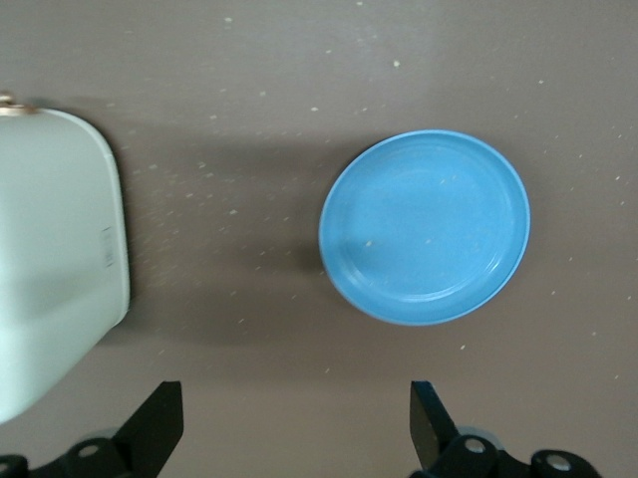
From the lens, the cream toaster at (50, 258) is about 285 mm away.
To fit around the blue plate at (426, 227), the fingers should spread 198 mm.
